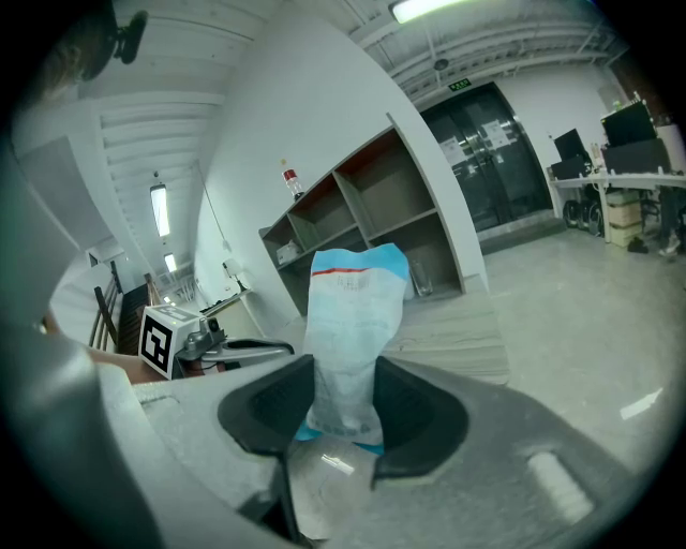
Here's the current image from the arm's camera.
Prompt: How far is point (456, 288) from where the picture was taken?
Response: roughly 497 millimetres

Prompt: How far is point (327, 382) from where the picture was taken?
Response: roughly 94 millimetres

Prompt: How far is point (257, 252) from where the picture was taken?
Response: roughly 1201 millimetres

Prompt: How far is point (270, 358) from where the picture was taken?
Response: roughly 164 millimetres

